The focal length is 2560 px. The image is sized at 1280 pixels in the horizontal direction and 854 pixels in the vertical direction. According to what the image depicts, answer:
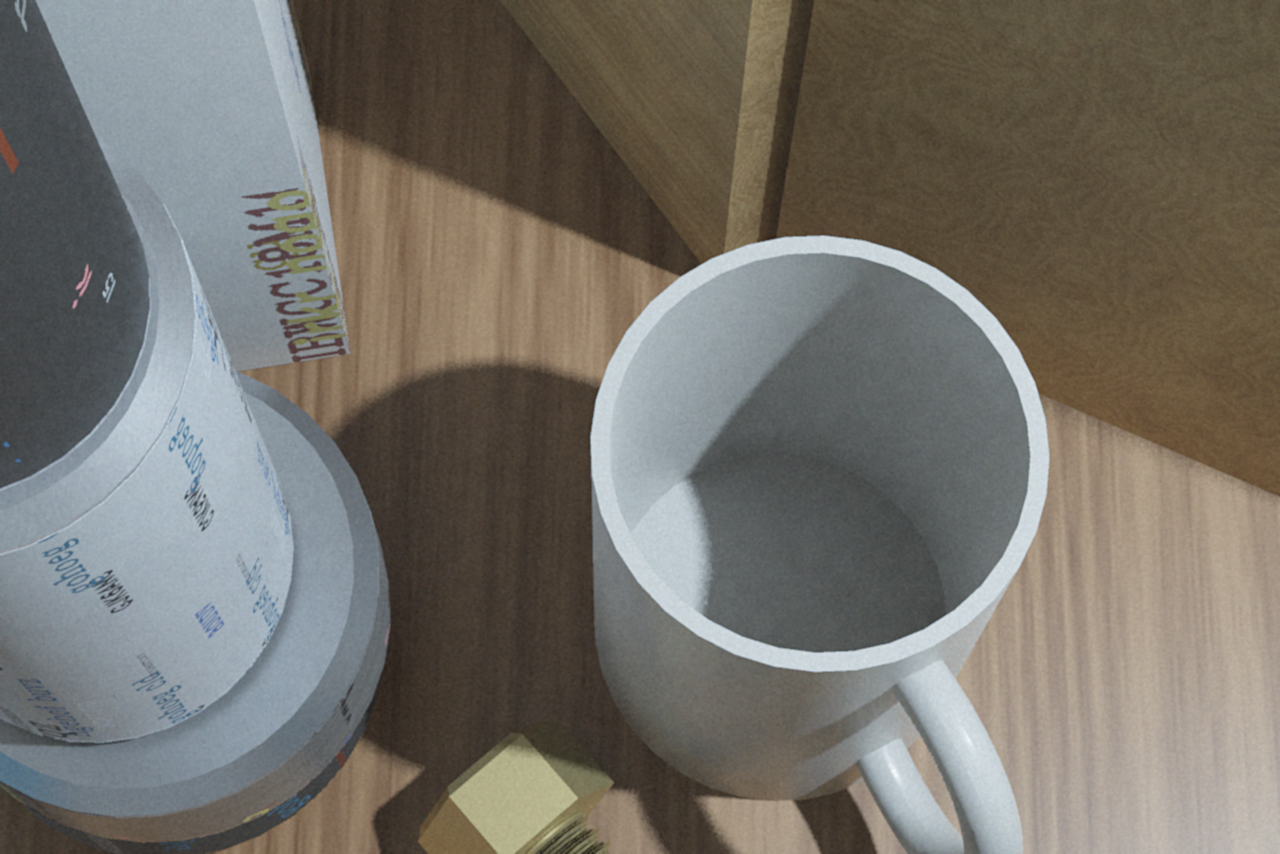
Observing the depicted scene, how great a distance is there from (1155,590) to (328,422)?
175 mm

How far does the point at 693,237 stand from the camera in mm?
539

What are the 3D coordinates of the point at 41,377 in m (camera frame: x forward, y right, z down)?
(0.304, -0.071, -0.006)

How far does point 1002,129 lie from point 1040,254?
0.04m

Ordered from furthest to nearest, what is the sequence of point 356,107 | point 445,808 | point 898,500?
point 356,107 → point 898,500 → point 445,808

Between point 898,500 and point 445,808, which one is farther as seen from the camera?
point 898,500

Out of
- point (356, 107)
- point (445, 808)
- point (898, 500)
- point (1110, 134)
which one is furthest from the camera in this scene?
point (356, 107)

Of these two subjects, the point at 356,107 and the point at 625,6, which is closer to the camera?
the point at 625,6

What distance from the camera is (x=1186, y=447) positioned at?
531mm

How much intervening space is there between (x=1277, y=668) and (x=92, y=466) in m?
0.28

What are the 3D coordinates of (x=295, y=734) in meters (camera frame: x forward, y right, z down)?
(0.446, -0.060, 0.054)

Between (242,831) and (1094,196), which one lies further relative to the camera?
(242,831)

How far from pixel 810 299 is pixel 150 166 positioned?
11.7cm

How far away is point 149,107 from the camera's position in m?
0.42

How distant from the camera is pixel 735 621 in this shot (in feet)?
1.70

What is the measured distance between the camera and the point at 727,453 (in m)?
0.53

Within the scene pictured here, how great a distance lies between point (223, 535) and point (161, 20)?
8.0 centimetres

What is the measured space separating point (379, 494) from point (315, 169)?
0.07 metres

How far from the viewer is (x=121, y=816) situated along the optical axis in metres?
0.44

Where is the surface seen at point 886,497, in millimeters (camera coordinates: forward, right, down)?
(528, 51, 15)

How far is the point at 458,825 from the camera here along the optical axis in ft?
1.58

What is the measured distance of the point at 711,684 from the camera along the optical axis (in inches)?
17.01

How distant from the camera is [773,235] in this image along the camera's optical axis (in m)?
0.54
